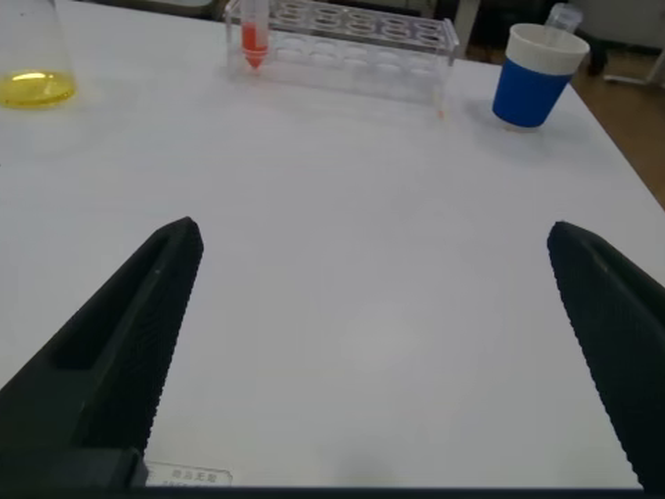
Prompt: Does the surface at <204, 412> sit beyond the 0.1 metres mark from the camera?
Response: yes

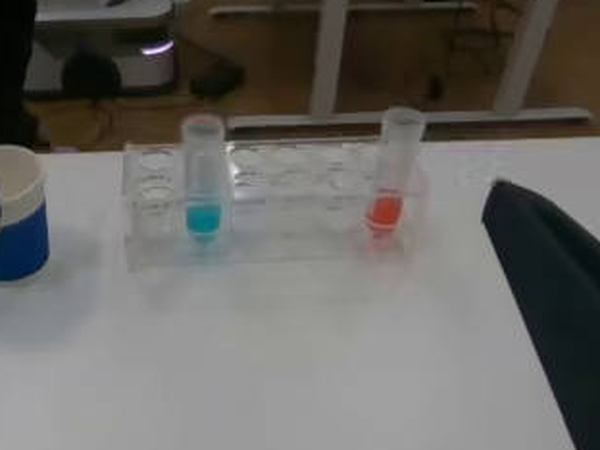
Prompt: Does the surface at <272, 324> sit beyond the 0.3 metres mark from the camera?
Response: yes

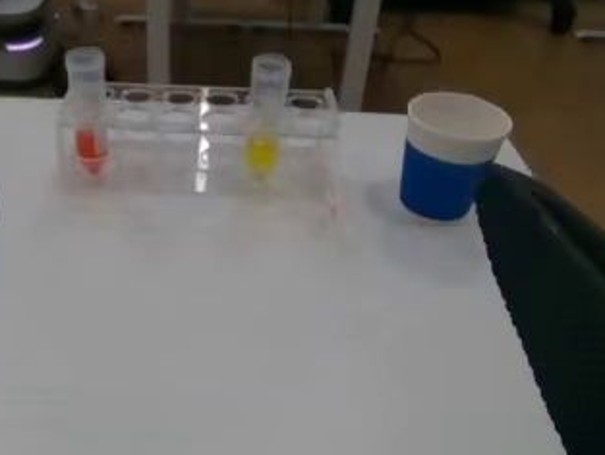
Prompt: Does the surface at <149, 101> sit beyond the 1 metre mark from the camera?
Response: no

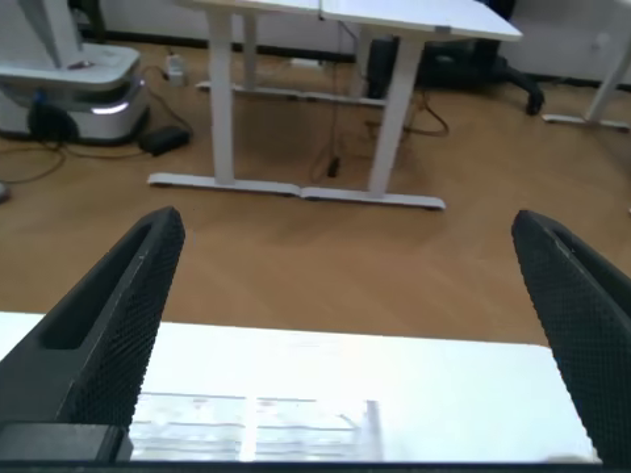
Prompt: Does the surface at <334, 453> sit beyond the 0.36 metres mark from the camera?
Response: no

